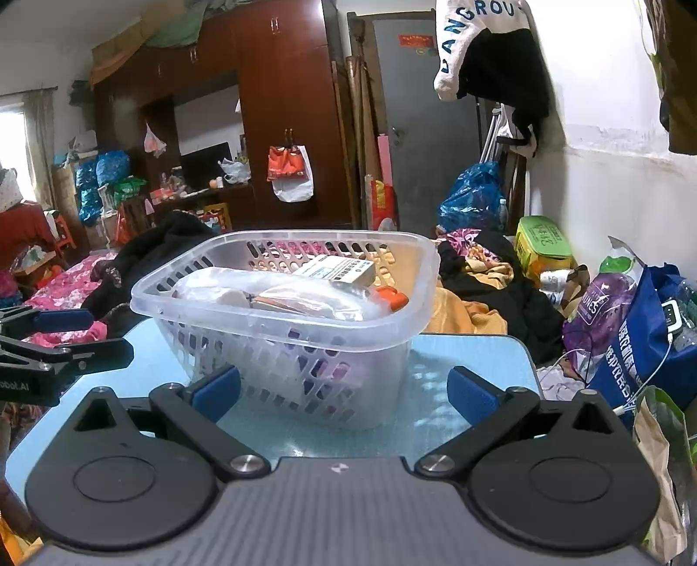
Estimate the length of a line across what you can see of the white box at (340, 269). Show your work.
True size: about 7.6 cm
Edge pixels: (308, 263), (375, 276)
Size in pixels = sqrt((375 - 308)^2 + (276 - 263)^2) = 68 px
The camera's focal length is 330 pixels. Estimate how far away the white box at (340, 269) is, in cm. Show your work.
Distance = focal length * true size / size in pixels = 330 * 7.6 / 68 = 36.9 cm
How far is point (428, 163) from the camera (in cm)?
244.3
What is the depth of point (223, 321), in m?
0.229
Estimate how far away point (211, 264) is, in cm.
40.5
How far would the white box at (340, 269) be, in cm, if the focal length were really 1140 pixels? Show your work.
Distance = focal length * true size / size in pixels = 1140 * 7.6 / 68 = 127.4 cm
